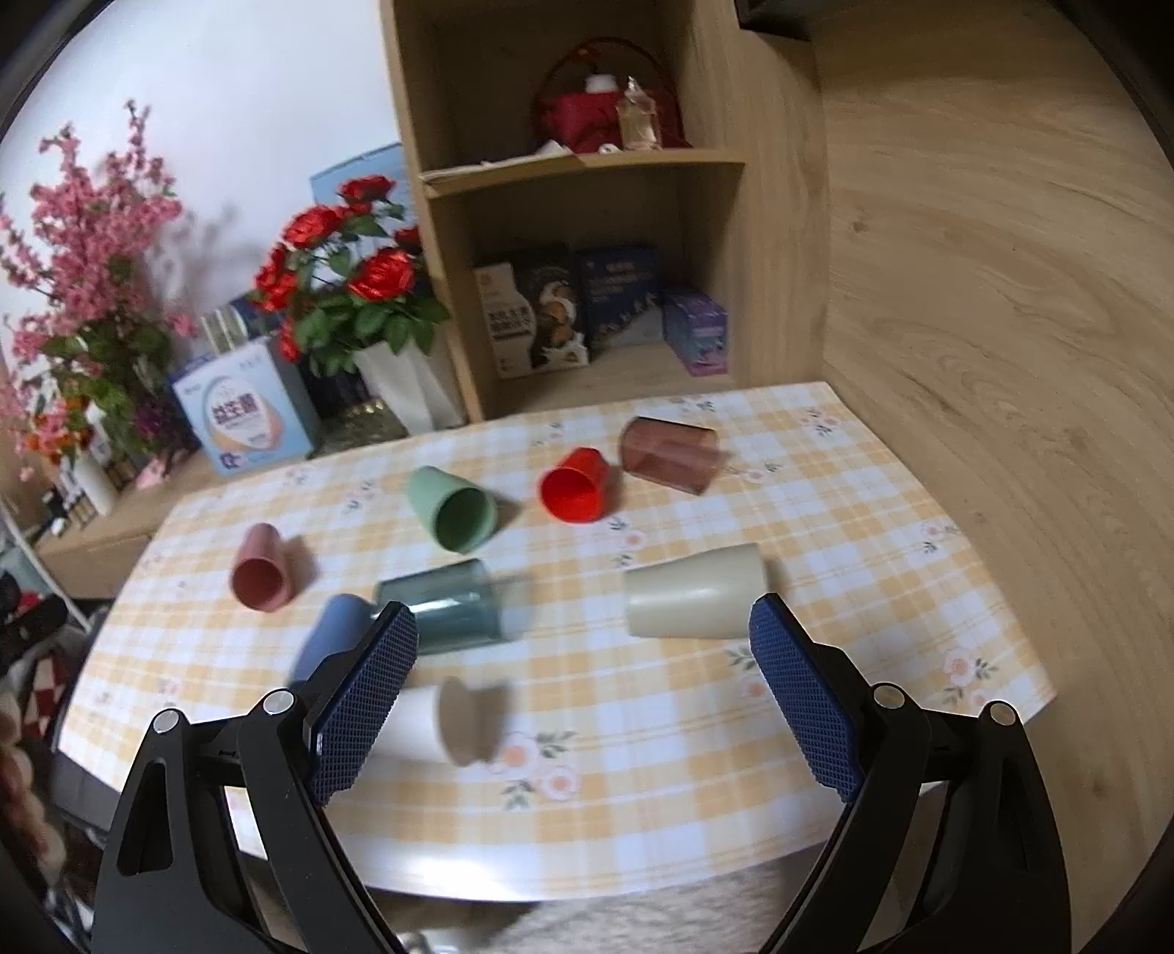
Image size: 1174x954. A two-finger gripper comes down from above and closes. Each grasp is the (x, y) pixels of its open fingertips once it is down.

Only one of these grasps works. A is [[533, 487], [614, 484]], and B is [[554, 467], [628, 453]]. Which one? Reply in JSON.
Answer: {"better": "A", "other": "slips"}

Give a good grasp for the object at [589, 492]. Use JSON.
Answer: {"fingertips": [[533, 491], [614, 474]]}

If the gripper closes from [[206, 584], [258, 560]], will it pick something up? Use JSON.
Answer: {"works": false, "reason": "finger_hits_object"}

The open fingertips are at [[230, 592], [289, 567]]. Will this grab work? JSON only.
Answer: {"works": true}

